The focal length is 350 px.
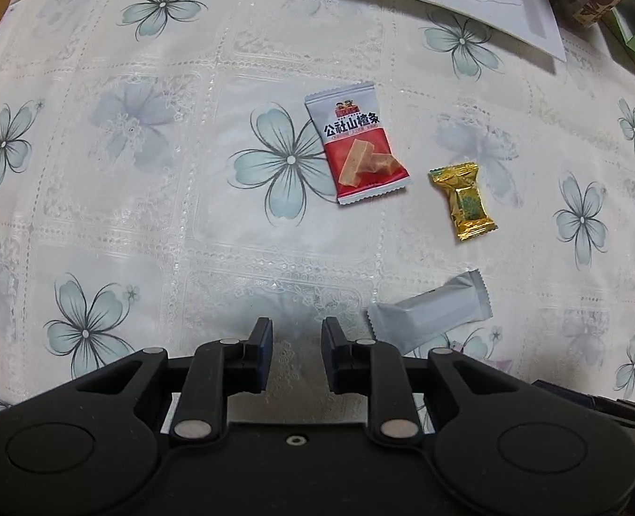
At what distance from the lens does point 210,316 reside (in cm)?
20.9

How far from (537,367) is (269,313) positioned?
0.700 ft

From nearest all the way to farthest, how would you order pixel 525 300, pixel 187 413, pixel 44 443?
pixel 44 443 → pixel 187 413 → pixel 525 300

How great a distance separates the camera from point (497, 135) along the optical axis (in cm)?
23.4

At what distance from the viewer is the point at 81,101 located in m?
0.205

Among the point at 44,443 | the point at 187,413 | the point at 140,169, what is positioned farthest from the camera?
the point at 140,169

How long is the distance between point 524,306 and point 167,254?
0.841 ft

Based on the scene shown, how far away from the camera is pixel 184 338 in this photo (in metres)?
0.207

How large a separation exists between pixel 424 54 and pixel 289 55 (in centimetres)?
10.5

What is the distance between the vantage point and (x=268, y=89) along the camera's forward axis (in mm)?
219

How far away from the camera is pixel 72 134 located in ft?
0.667

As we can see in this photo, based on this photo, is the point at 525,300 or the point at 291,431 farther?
the point at 525,300

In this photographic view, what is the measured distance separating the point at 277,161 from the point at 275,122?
2.8 centimetres

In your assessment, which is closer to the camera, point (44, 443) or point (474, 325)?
point (44, 443)

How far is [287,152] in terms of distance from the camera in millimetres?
218

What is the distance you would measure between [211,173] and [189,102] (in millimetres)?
56

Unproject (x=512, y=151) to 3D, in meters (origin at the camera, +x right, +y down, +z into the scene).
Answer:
(0.154, -0.082, 0.235)

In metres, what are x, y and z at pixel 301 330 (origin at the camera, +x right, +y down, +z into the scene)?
(-0.009, 0.045, 0.214)

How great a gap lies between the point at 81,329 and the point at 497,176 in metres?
0.319

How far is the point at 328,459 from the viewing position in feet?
0.180

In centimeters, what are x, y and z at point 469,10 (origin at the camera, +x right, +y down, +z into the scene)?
(13.0, -20.3, 21.6)

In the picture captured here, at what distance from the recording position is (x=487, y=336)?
226 mm
